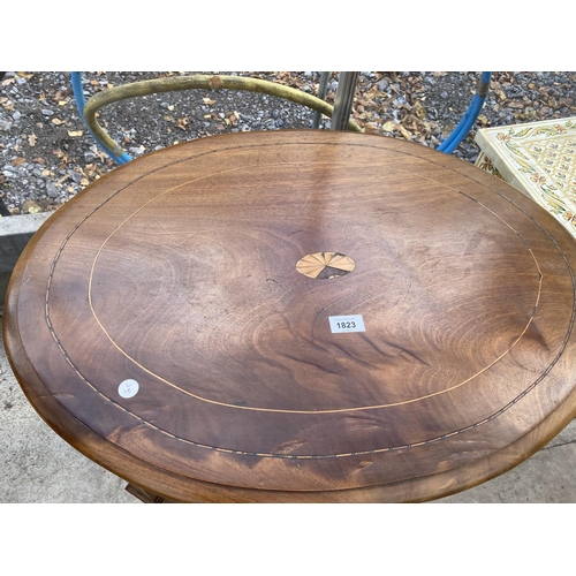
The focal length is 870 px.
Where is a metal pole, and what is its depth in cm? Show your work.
Position in the image: (343, 100)
Edge pixels: (336, 129), (350, 73)
Size in the image = sqrt((350 - 336)^2 + (129 - 73)^2) = 58 px
Real size ≈ 12.0 cm
Distance = focal length * real size / size in the image = 870 * 12.0 / 58 = 180.0 cm
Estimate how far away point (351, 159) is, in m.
1.530
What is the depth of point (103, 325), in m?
1.282
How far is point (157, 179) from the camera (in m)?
1.465
